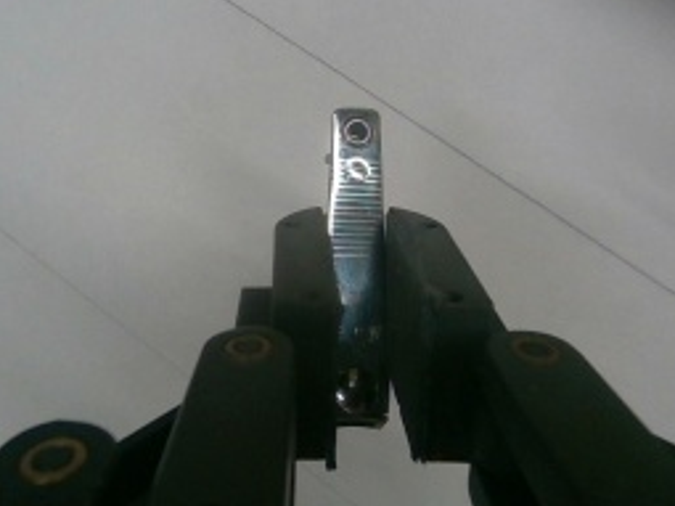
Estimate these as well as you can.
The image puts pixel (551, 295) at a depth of sixteen centimetres.
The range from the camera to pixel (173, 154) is sixteen centimetres.
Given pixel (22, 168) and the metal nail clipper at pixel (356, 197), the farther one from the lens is pixel (22, 168).
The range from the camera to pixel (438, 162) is sixteen centimetres.
